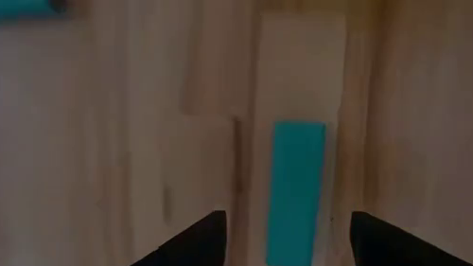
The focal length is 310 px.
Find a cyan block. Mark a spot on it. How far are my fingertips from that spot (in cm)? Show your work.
Where the fingertips would meet: pixel (290, 226), depth ≈ 11.0 cm
Cyan block: pixel (295, 193), depth ≈ 15.7 cm
Forward = object depth − fingertip depth = 15.7 − 11.0 = 4.7 cm
Right of the fingertips ≈ 0.7 cm
Down from the fingertips ≈ -0.9 cm
Distance = √(forward² + right² + down²) = √(4.7² + 0.7² + (-0.9)²) = 4.8 cm
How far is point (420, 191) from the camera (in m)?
0.157
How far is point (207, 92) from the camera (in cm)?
16.1
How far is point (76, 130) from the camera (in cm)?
17.4
